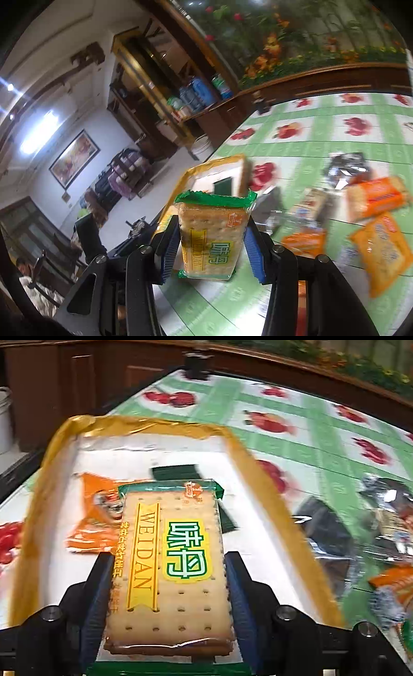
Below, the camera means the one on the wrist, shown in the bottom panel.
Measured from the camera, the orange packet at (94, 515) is 8.4 inches away.
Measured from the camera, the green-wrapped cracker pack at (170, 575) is 4.2 inches away.
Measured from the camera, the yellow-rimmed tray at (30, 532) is 6.0 inches away.
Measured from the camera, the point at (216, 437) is 12.9 inches away.
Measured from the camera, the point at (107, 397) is 54.7 inches away.
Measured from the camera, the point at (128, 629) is 3.6 inches away.
